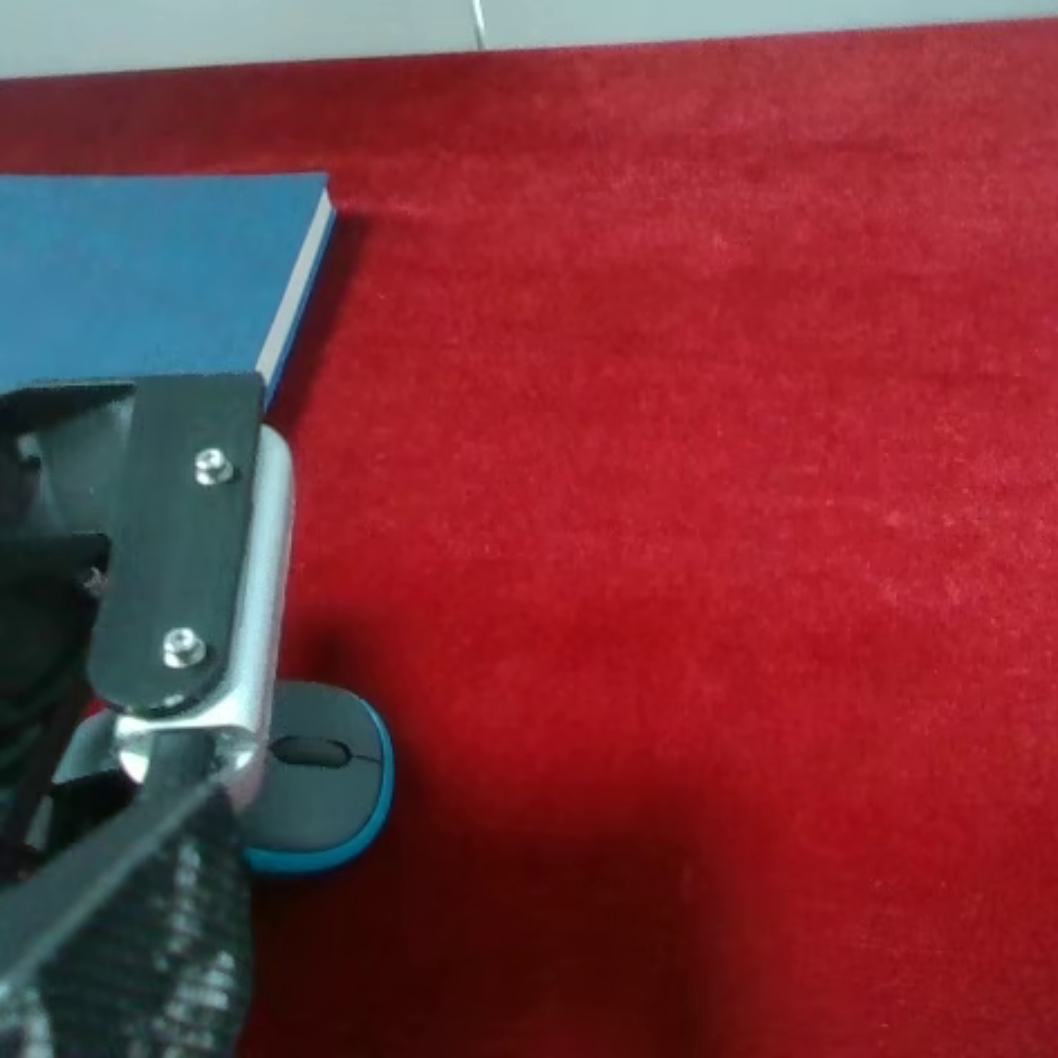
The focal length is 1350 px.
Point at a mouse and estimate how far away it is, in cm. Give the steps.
Location: (326, 801)
Opposite edges: (302, 873), (347, 692)
Span in the image = sqrt((347 - 302)**2 + (873 - 692)**2) = 187 px
Real span ~ 5.0 cm
Depth = focal length * real span / span in the image = 1350 * 5.0 / 187 = 36.1 cm
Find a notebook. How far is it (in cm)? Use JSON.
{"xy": [146, 261], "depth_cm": 51.6}
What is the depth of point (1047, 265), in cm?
52.0
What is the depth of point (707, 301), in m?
0.521
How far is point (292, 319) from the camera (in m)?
0.504
